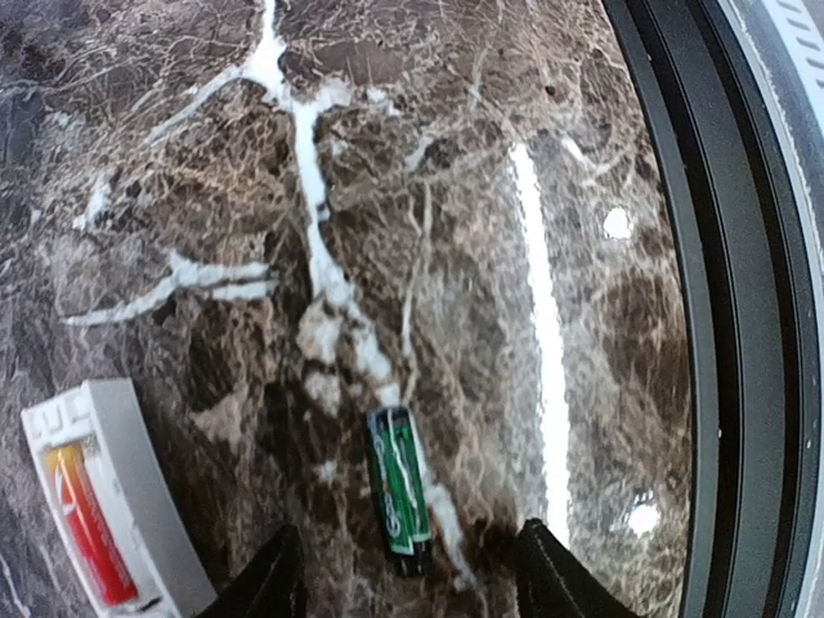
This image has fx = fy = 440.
If the red battery at x=67, y=460 is going to bump into the dark green battery at x=395, y=470 by moving sideways, it has to move which way in the picture, right or left?
Answer: right
Which way should the wrist shift in the image, left or right, to go from hovering above the dark green battery at x=395, y=470 to hovering above the red battery at x=67, y=460?
Answer: left
